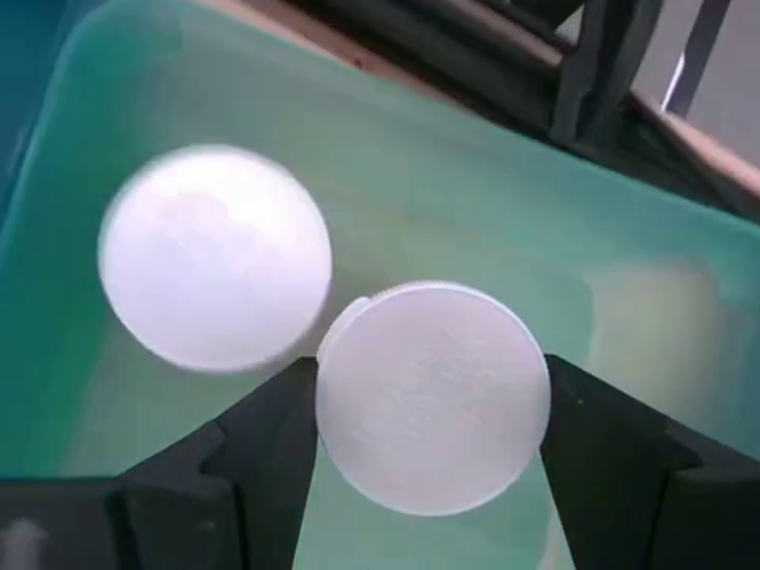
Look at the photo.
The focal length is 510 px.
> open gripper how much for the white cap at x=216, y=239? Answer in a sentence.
It's about 0.047 m across.
